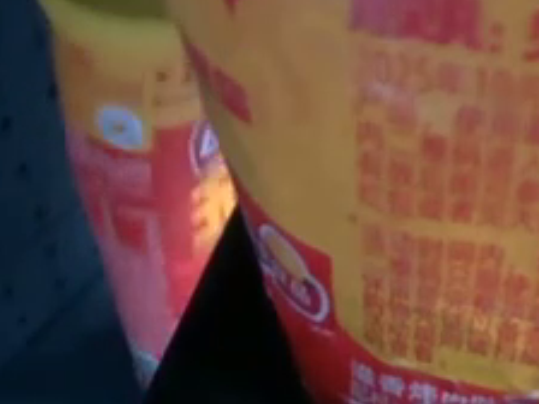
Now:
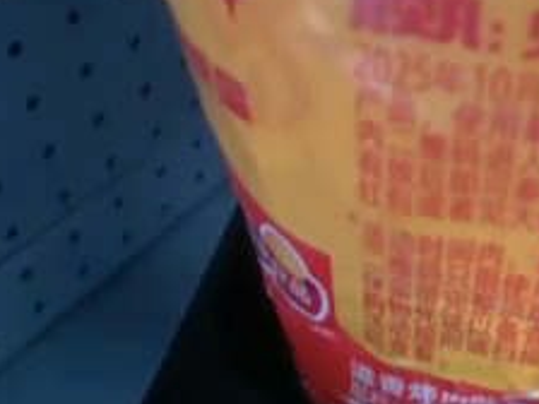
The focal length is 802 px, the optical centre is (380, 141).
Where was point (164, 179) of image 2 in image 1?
[17, 293]
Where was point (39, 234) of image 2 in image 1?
out of view
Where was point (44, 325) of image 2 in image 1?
out of view
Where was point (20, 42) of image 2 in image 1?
out of view
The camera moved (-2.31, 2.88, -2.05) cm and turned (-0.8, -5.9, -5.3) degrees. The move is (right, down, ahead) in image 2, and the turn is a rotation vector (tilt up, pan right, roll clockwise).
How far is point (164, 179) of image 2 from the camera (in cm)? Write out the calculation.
In image 1: (17, 293)
Lens distortion: small
Without the rotation = (17, 293) rotated by (0.8, 5.9, 5.3) degrees = (102, 247)
Parallax in y = 247 − 179 = 68 px
Pixels from centre = 247 − 141 = 106 px
Depth = (focal length × move down − pixels from centre × move ahead) / parallax = (802 × 2.88 − 106 × (-2.05)) / 68 = (2309.76 − (-217.3)) / 68 = 2527.06 / 68 = 37.2 cm
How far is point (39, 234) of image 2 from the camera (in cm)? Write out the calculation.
In image 1: out of view, so can't triangulate
Depth ≈ 31.3 cm
